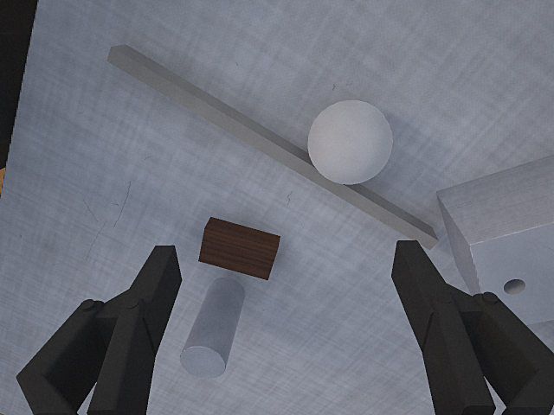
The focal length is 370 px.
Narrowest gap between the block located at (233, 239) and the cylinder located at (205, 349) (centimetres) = 2.5 cm
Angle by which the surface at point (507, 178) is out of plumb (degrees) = 0°
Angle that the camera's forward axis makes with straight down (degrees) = 29°
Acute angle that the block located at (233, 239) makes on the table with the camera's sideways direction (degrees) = 14°
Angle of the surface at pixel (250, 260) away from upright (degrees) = 90°
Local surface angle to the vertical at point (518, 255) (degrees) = 90°
